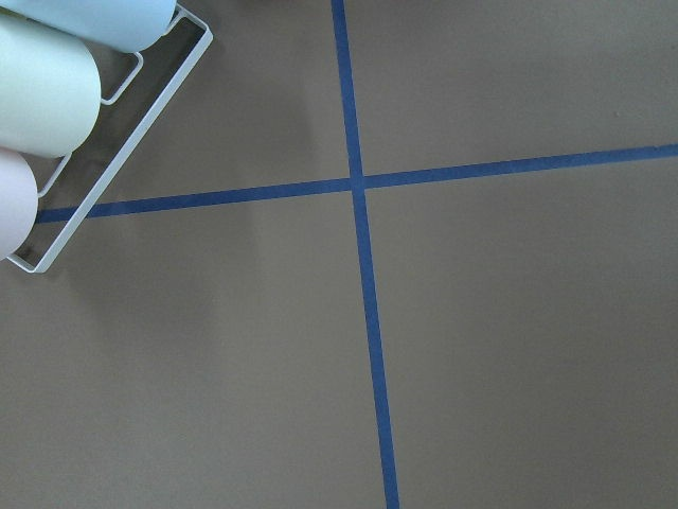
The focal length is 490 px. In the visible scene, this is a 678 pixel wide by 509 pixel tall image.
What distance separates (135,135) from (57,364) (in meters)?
0.18

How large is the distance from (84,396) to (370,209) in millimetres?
256

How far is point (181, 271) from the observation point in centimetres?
37.3

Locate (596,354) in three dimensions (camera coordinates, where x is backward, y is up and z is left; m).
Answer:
(-0.375, -0.074, -0.196)

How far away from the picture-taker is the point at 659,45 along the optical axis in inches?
15.14

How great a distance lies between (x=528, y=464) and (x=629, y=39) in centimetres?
33.8

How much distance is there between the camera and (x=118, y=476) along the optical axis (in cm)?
36.6

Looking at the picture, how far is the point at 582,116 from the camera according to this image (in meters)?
0.38

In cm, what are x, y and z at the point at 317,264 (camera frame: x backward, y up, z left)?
(-37.4, -0.5, 1.7)

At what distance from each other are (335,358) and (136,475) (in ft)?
0.56

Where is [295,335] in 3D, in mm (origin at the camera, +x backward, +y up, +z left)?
(-372, -59, 34)

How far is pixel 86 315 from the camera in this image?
0.37 meters

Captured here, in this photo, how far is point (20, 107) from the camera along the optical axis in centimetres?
26.0

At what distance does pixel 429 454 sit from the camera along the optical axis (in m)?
0.37

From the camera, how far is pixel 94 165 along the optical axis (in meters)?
0.37

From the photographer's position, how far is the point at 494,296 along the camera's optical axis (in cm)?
37.5

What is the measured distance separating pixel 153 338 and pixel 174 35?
0.23 meters

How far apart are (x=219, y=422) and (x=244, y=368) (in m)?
0.04
